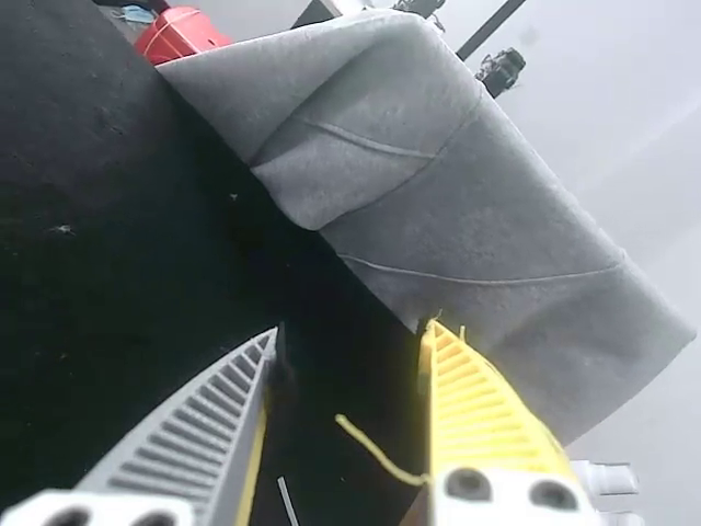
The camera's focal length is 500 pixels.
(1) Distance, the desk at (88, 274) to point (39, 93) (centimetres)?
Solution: Approx. 15.5 cm
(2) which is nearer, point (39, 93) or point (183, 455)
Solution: Point (183, 455)
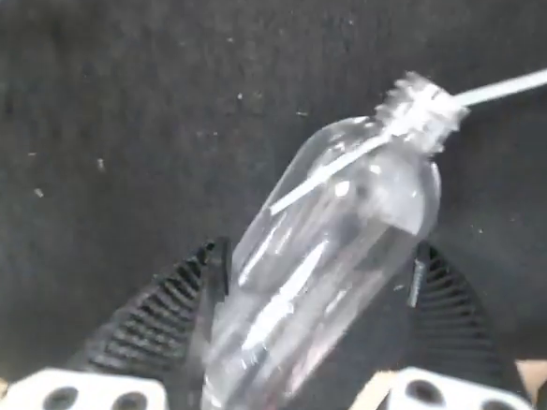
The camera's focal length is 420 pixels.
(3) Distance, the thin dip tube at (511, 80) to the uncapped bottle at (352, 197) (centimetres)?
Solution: Approx. 5.3 cm
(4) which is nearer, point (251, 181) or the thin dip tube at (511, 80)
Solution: The thin dip tube at (511, 80)
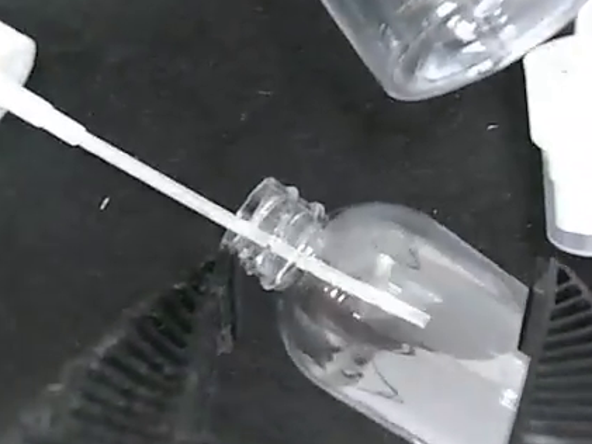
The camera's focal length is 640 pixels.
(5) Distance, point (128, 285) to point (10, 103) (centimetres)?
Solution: Approx. 5.2 cm
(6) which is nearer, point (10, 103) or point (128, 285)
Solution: Point (10, 103)
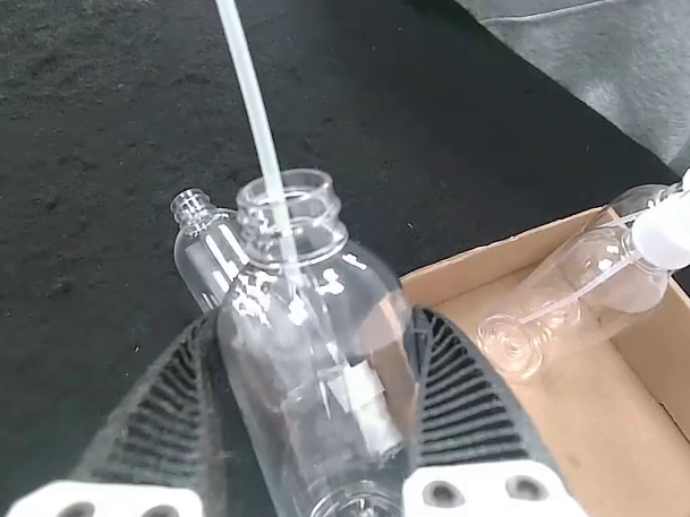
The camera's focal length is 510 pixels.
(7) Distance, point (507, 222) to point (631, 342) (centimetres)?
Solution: Approx. 9.5 cm
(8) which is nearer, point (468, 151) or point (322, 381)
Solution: Point (322, 381)
